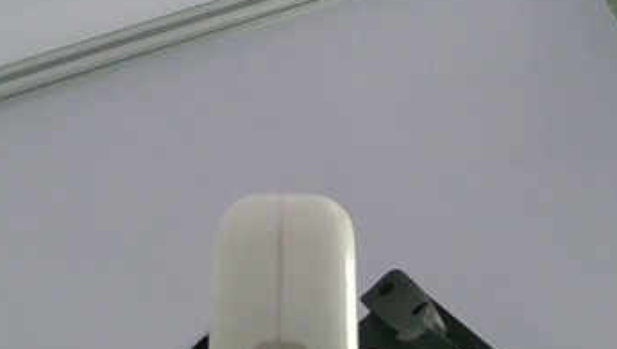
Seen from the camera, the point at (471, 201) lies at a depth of 905mm.
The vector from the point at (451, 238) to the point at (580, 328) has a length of 180mm.
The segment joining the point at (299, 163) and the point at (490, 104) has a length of 248mm.
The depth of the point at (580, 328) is 865mm.
